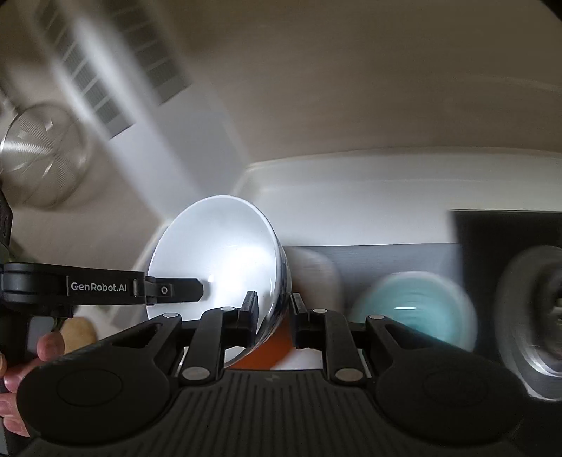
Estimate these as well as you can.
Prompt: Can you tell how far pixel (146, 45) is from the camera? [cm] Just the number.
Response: 27.4

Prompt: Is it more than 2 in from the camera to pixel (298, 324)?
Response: yes

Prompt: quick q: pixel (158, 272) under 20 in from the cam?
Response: yes

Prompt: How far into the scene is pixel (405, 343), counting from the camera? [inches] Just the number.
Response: 2.7

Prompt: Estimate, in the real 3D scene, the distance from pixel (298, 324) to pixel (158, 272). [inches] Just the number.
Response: 5.3

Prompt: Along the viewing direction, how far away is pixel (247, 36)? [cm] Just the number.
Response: 30.5

